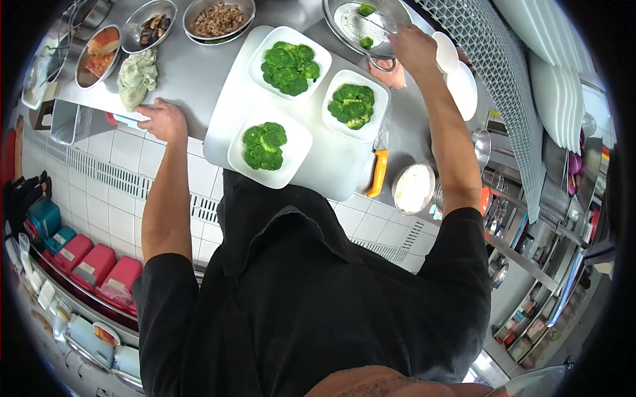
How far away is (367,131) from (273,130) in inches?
8.56

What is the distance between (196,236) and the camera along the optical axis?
53.40 inches

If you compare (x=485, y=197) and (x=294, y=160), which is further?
(x=485, y=197)

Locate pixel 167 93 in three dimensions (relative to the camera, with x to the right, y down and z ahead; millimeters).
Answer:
(-346, -248, 348)

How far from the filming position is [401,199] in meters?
0.57

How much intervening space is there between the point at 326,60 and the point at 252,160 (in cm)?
26.6

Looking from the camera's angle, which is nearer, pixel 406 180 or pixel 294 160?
pixel 294 160

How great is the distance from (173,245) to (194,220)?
1.28m

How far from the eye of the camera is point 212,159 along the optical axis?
40.3 cm

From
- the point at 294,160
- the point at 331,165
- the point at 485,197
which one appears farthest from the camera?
the point at 485,197

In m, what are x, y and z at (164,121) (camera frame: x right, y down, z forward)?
(-0.320, -0.163, 0.332)

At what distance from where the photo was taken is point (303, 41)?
0.34 meters

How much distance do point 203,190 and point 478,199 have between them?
1.44m

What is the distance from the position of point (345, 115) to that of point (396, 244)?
6.453ft

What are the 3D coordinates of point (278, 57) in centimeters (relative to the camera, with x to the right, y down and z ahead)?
(-6.6, -27.1, 32.2)

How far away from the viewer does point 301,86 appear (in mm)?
375

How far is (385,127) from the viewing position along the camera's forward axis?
0.52 meters

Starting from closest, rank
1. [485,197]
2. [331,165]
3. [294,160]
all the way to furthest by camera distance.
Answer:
[294,160], [331,165], [485,197]

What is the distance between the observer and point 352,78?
398 millimetres

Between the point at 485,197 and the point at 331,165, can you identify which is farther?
the point at 485,197

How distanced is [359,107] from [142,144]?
1.39 meters

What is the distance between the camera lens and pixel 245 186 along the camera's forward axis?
447mm

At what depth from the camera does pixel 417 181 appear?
21.84 inches
